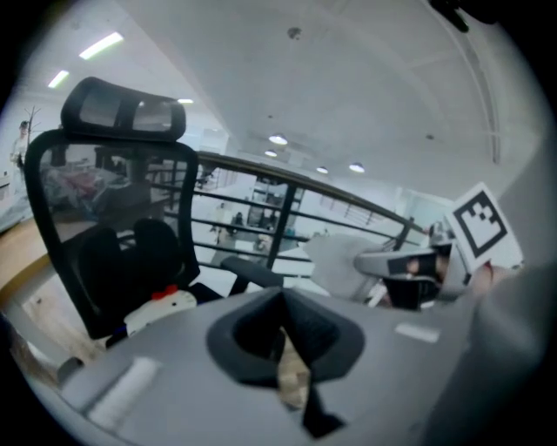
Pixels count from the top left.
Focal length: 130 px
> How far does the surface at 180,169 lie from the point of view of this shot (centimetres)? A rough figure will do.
36 centimetres
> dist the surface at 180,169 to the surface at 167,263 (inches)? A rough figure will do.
13 inches
